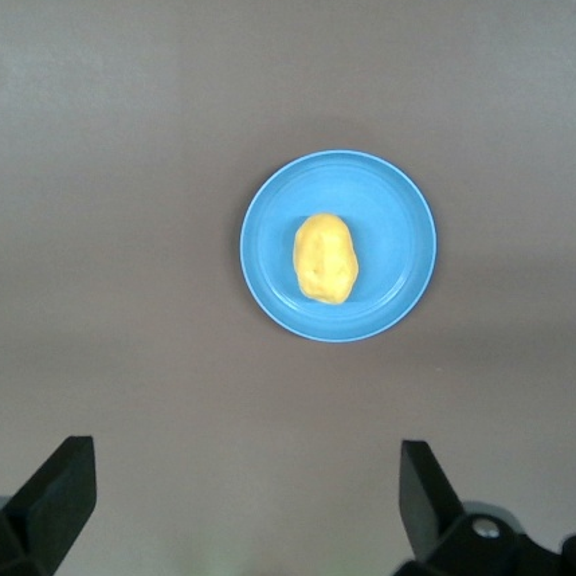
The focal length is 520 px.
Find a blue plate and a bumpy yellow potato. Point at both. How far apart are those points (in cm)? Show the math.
Blue plate: at (356, 185), depth ~ 52.7 cm
Bumpy yellow potato: at (324, 253), depth ~ 49.7 cm
Offset in the image plane ~ 7.7 cm
Depth offset = 52.7 - 49.7 = 3.0 cm
Total distance = sqrt(offset in the image plane**2 + depth offset**2) = sqrt(7.7**2 + 3.0**2) = 8.3 cm
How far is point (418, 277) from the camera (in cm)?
53.4
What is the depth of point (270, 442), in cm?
59.6
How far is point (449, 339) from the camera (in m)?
0.565
